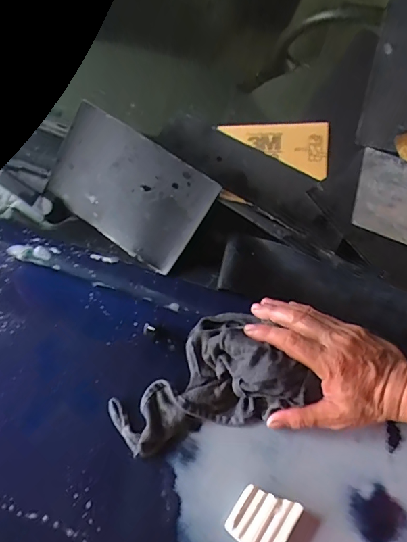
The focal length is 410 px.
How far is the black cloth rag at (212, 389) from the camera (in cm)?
41.9
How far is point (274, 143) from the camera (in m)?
0.547
